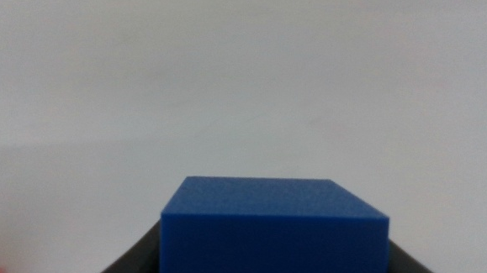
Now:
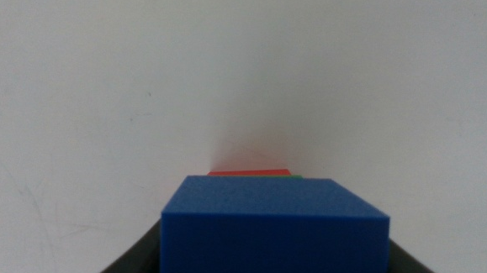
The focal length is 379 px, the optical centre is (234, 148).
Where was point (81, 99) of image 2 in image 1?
out of view
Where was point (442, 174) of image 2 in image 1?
hidden
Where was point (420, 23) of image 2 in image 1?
[116, 153]
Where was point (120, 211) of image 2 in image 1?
out of view
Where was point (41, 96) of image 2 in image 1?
out of view
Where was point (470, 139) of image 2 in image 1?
hidden
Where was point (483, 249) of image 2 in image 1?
out of view
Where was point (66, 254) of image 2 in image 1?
out of view
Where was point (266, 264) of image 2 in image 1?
moved
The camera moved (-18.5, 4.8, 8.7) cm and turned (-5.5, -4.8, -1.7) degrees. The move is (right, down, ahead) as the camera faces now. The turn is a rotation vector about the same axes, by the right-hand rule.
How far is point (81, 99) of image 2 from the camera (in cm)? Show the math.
In image 1: out of view, so can't triangulate
Estimated depth ≈ 23.8 cm
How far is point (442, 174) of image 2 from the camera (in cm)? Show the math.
In image 1: hidden, so can't triangulate
Estimated depth ≈ 23.4 cm
